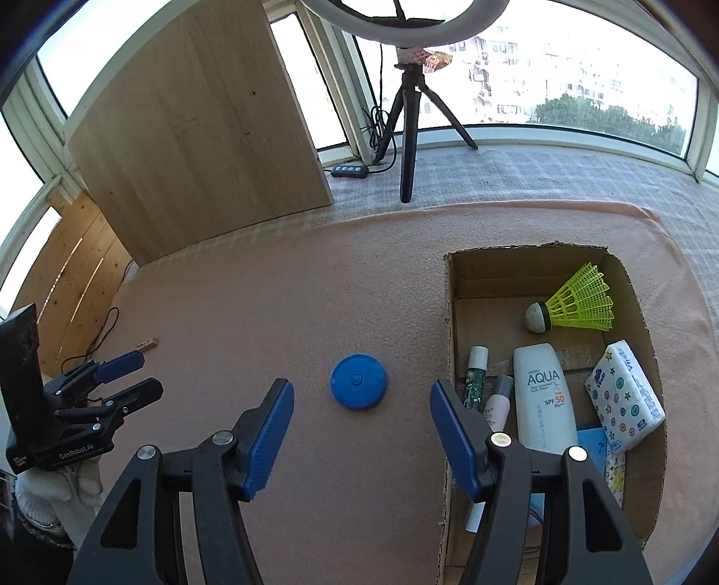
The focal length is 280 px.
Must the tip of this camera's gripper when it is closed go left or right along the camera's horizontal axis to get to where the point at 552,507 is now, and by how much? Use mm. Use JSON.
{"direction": "right", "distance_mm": 57}

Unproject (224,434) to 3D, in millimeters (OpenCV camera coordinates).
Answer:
(-43, 38, 74)

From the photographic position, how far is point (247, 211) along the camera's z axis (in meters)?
0.420

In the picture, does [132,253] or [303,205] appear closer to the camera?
[303,205]

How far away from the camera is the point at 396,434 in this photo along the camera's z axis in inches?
8.49

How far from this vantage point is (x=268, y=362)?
287mm

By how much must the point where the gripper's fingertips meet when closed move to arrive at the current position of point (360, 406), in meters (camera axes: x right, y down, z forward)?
(-0.002, 0.043, 0.096)

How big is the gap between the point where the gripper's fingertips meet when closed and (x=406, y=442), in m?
0.113

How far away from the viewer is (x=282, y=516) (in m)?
0.197

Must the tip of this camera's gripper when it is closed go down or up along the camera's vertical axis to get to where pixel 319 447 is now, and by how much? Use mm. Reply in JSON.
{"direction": "down", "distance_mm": 84}

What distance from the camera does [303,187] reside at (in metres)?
0.382

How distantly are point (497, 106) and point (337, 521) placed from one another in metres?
0.640

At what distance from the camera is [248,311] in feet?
1.097

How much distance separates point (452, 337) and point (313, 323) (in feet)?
0.525

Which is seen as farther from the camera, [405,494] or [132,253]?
[132,253]

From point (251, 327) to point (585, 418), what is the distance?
365 mm

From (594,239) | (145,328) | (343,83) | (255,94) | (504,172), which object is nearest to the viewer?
(594,239)

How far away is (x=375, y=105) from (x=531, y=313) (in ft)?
1.252

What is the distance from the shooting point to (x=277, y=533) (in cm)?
18.9

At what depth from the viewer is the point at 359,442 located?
0.722ft

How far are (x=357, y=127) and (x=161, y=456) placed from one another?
1.530 ft

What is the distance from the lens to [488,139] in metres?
0.385

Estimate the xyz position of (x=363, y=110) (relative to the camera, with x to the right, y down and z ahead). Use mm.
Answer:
(4, -321, 357)

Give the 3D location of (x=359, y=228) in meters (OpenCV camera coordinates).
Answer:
(-0.002, -0.110, 0.352)

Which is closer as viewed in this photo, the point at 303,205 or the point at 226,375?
the point at 226,375

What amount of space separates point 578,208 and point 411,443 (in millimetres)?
362

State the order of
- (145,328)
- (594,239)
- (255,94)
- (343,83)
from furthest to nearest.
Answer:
(145,328)
(343,83)
(255,94)
(594,239)
